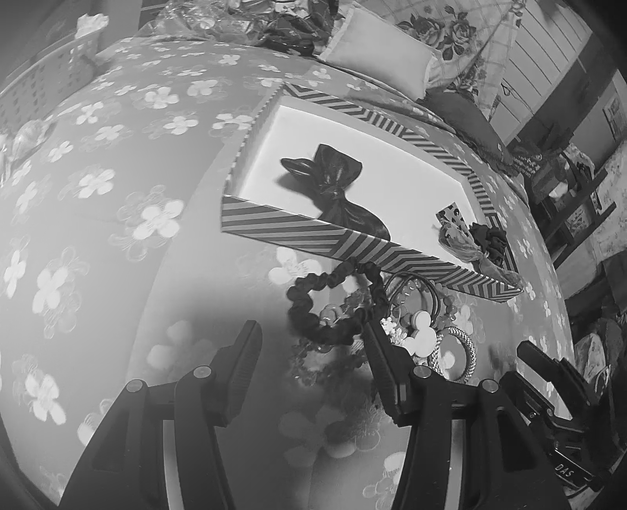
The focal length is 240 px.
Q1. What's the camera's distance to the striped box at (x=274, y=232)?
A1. Approx. 152 millimeters

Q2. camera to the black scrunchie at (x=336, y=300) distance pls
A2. Approx. 163 millimeters

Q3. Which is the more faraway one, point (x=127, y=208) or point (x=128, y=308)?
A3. Point (x=127, y=208)

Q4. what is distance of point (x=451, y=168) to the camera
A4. Approx. 325 millimeters

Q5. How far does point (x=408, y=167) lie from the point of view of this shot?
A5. Approx. 292 millimeters

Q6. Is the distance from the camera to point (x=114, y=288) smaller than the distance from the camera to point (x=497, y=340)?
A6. Yep

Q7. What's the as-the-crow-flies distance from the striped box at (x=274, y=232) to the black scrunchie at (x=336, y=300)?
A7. Approx. 62 millimeters

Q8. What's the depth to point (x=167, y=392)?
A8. Approx. 66 millimeters

